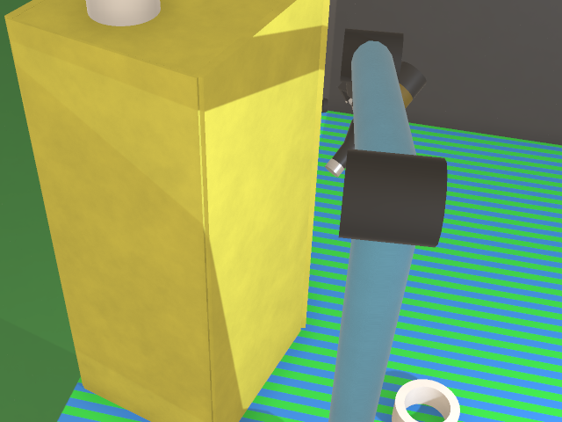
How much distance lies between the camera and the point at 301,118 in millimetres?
1130

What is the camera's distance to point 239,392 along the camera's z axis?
1282 millimetres

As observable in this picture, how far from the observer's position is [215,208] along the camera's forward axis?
0.97m

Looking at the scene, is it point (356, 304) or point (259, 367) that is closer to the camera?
point (356, 304)

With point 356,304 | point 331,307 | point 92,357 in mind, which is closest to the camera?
point 356,304

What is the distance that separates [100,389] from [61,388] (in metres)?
0.93

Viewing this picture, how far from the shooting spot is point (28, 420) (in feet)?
6.95

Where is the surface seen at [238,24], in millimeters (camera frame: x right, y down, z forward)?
(-50, -219, 930)

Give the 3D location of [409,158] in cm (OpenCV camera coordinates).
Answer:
(10.7, -4.3, 65.6)

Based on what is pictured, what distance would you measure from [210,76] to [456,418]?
29.42 inches

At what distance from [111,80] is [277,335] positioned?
618mm

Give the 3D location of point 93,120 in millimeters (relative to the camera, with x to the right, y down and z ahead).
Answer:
(-225, -109, 952)

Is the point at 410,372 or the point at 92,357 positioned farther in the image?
the point at 410,372

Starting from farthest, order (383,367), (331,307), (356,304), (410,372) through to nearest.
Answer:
(331,307)
(410,372)
(383,367)
(356,304)

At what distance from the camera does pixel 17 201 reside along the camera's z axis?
2.81 meters

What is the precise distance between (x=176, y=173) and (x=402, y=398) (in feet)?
2.02

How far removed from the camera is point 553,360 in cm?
145.2

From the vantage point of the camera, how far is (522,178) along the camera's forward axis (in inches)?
73.61

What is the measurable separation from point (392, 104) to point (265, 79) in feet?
0.67

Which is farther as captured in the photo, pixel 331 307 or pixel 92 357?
pixel 331 307

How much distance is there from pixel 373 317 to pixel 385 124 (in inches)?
7.43

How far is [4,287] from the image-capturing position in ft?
8.15

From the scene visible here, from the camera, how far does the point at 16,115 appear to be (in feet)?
10.56
